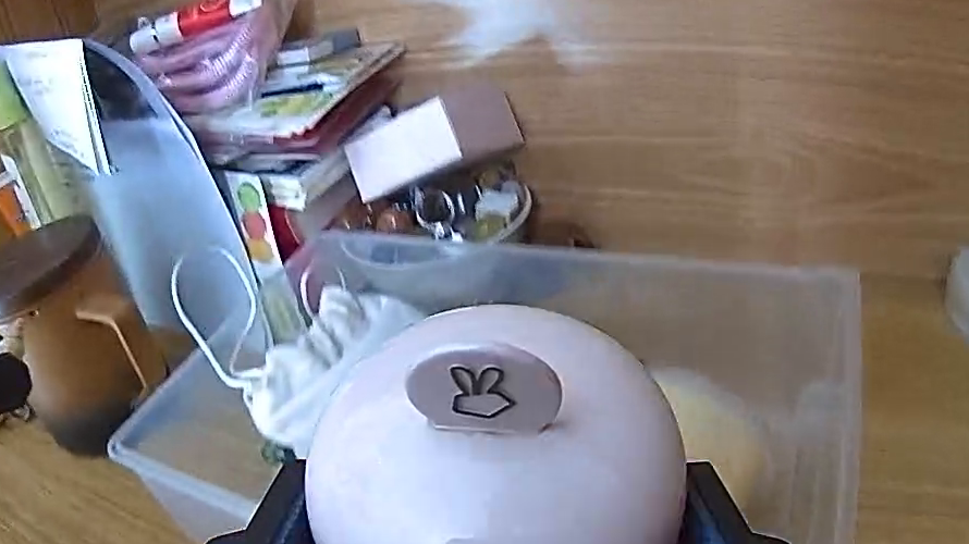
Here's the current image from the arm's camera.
* **the pink box at column 470, row 124 depth from viewpoint:** 34cm
* **the pink box at column 470, row 124 max extent:** 10cm
* **the pink box at column 470, row 124 est. width:** 4cm
